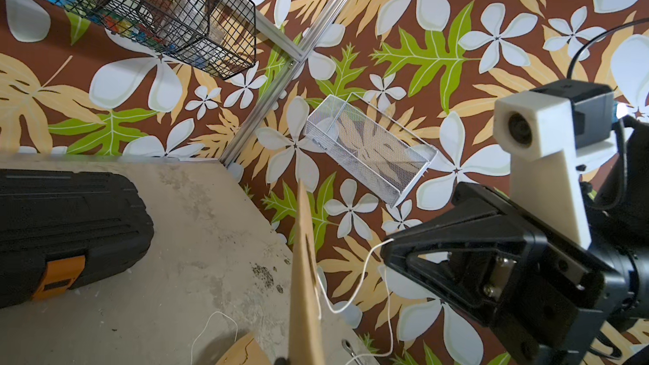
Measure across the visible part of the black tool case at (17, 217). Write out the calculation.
Real size ≈ 13.6 cm
Endpoints: (17, 170), (17, 303)
Size in the image = 303 - 170 = 133 px
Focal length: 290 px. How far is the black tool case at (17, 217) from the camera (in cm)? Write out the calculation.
Depth = focal length × real size / size in the image = 290 × 13.6 / 133 = 29.7 cm
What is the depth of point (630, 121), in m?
0.163
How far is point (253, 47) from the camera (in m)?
0.673
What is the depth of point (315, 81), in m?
0.811
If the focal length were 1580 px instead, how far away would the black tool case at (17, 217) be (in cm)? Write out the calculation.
Depth = focal length × real size / size in the image = 1580 × 13.6 / 133 = 161.6 cm
